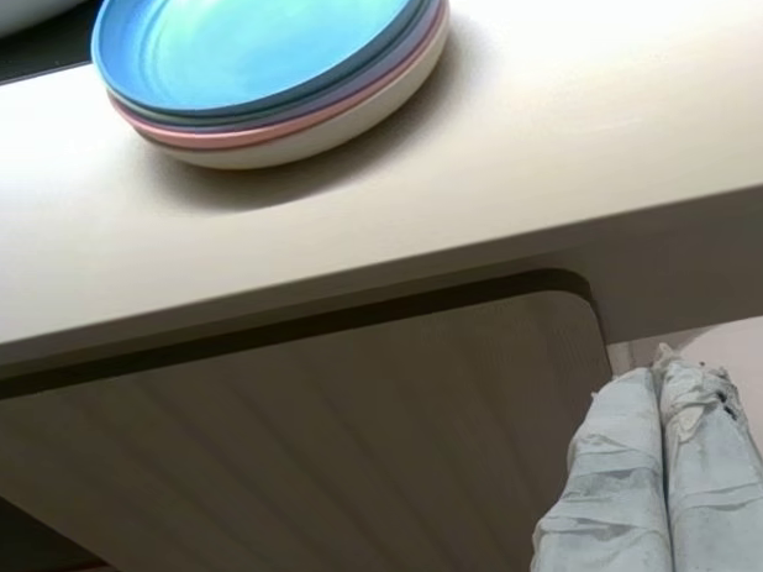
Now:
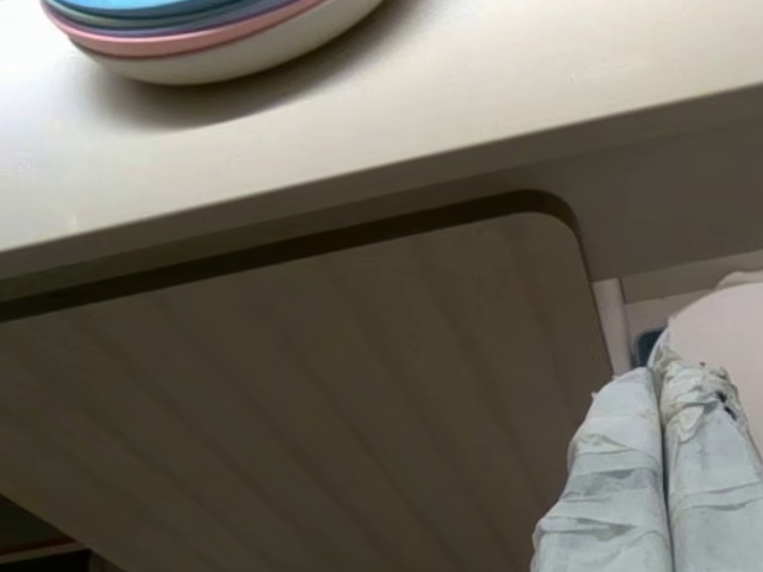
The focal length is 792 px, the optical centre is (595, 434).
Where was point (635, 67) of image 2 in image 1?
[649, 165]
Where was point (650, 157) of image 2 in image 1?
[661, 244]
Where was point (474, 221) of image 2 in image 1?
[504, 299]
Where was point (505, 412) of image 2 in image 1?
[525, 457]
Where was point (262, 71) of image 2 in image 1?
[308, 155]
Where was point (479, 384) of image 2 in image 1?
[503, 434]
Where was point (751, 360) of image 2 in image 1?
[751, 393]
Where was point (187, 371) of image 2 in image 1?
[236, 425]
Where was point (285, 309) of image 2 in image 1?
[330, 373]
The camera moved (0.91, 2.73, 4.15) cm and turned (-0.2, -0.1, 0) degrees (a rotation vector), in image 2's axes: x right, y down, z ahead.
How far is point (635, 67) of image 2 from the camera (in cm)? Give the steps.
Same point in image 1: (649, 165)
Lens distortion: small
Corrected for the turn = (649, 165) rotated by (0.2, 0.1, 0) degrees = (650, 162)
Parallax in y = 162 - 67 = 95 px
Pixels from centre = 162 - 434 = -272 px
Depth = (focal length * move down - pixels from centre * move ahead) / parallax = (792 * 2.73 - (-272) * 4.15) / 95 = (2162.16 - (-1128.8)) / 95 = 3290.96 / 95 = 34.6 cm
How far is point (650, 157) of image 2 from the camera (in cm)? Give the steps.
Same point in image 1: (661, 244)
Lens distortion: small
Corrected for the turn = (661, 244) rotated by (0.2, 0.1, 0) degrees = (662, 241)
Parallax in y = 241 - 157 = 84 px
Pixels from centre = 241 - 434 = -193 px
Depth = (focal length * move down - pixels from centre * move ahead) / parallax = (792 * 2.73 - (-193) * 4.15) / 84 = (2162.16 - (-800.95)) / 84 = 2963.11 / 84 = 35.3 cm
